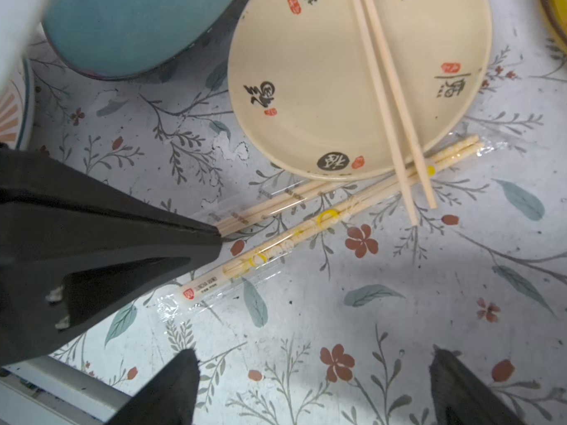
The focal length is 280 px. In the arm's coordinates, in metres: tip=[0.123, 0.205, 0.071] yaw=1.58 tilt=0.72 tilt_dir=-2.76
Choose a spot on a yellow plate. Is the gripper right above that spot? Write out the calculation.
Yellow plate: pixel (301, 87)
Spot straight below the gripper: (351, 330)
Offset right in the image: about -0.030 m
Offset up in the image: about 0.139 m
Image right, in the arm's axes = (cos(yaw), sin(yaw)) = (cos(1.58), sin(1.58)) = (-0.009, 1.000)
Image up, in the arm's axes = (-sin(yaw), cos(yaw)) = (-1.000, -0.009)
Move = offset right * image right + offset up * image up = -0.030 * (-0.009, 1.000) + 0.139 * (-1.000, -0.009) = (-0.139, -0.031) m
Goal = tip + move = (0.123, 0.205) + (-0.139, -0.031) = (-0.016, 0.174) m
Distance to move = sqrt((-0.139)^2 + (-0.031)^2) = 0.142 m
Lined up (within 0.02 m)? 0.142 >= 0.02, so no
